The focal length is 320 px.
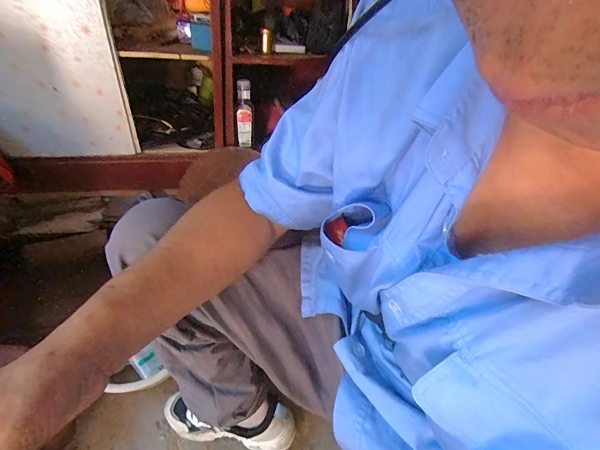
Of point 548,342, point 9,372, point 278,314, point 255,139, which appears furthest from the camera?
point 255,139

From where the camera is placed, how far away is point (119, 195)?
1.00m

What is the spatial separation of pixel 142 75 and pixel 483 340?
1.11 meters

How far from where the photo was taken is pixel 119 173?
97.9 centimetres

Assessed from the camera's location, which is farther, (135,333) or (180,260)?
(180,260)

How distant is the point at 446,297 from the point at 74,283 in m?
1.04

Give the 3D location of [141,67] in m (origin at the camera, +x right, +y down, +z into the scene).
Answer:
(-0.465, -0.464, 0.950)

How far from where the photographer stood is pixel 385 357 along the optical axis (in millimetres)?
330

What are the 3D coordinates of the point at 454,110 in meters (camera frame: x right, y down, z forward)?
(0.083, -0.061, 0.174)

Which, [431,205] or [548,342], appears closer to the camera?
[548,342]

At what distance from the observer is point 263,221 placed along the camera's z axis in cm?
37.6

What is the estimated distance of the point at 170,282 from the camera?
29.5 centimetres

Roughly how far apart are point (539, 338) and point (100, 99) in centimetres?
105.9

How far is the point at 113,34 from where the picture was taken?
33.60 inches

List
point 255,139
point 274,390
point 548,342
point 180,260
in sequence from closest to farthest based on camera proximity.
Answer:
point 548,342
point 180,260
point 274,390
point 255,139

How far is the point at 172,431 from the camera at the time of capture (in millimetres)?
689

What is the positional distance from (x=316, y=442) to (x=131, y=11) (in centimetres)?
128.1

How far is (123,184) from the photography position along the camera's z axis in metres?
1.00

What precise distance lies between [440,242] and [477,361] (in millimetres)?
84

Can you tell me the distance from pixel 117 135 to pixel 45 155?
18.3 cm

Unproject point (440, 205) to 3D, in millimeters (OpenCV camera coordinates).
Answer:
(101, -14, 231)

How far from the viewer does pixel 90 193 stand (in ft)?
3.17

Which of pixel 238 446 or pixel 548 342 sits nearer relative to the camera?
pixel 548 342
